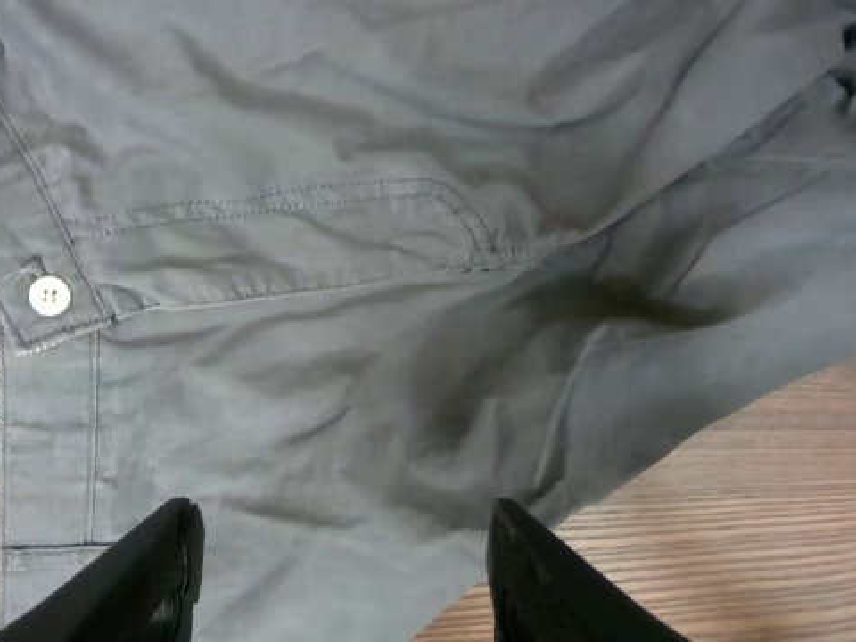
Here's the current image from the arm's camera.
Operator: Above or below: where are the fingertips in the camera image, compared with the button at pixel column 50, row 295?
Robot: In the camera image, the fingertips are below the button at pixel column 50, row 295.
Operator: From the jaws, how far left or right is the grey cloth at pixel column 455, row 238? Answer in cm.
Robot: 5.0 cm right, more or less.
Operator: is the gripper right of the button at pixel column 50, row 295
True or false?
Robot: true
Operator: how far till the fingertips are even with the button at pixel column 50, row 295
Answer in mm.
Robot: I'd say 143 mm.
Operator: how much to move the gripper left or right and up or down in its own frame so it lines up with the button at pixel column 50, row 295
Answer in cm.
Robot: Move the gripper 11.9 cm left and 2.0 cm down.
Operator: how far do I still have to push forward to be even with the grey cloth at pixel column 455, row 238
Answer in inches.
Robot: 7.3 in in the pointing direction.
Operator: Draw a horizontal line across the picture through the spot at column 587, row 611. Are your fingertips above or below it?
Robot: In the picture, the fingertips are above the spot at column 587, row 611.
